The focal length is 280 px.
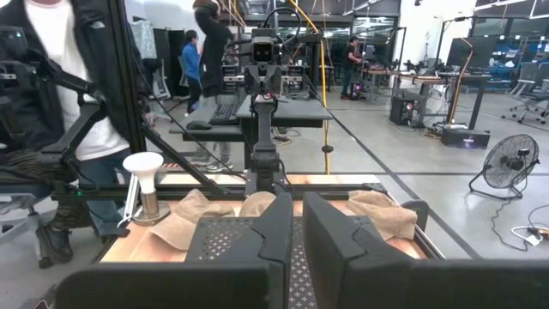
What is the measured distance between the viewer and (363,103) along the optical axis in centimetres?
624.6

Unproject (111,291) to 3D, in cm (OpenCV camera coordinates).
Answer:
(-2.1, 1.7, 3.5)

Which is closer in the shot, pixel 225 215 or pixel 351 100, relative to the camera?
pixel 225 215

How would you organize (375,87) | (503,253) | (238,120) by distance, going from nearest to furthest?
(238,120)
(503,253)
(375,87)

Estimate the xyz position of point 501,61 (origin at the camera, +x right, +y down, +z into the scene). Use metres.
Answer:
(4.172, -1.734, 5.024)

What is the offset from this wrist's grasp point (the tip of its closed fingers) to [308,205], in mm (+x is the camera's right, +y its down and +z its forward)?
(2, -1, -12)

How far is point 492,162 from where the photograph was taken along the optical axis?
2.577 m

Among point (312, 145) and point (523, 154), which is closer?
point (523, 154)

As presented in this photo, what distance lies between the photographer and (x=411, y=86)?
517.4 cm

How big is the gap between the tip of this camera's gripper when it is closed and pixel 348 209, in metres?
0.660

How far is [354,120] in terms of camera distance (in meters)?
5.152

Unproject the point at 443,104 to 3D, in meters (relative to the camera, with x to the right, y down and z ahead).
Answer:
(2.972, -0.910, 4.818)

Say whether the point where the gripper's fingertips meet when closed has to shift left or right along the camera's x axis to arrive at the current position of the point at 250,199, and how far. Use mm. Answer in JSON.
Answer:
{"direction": "left", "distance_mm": 68}

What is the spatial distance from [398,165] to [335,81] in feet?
11.703

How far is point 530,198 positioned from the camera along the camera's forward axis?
8.365 ft

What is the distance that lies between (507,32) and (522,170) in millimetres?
3662

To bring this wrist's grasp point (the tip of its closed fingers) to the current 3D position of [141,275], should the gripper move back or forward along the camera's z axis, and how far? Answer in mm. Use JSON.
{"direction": "back", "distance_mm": 75}

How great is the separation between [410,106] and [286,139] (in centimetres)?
228.8

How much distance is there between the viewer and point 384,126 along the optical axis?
480.9 centimetres

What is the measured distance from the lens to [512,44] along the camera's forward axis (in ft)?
16.031

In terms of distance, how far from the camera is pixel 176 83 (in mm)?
4921

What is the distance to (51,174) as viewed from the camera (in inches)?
30.99

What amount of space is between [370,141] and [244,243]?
4267 mm

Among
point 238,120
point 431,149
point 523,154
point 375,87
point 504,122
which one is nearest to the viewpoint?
point 238,120

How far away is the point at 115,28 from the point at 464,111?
5.687 metres

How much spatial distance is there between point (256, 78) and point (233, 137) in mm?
728
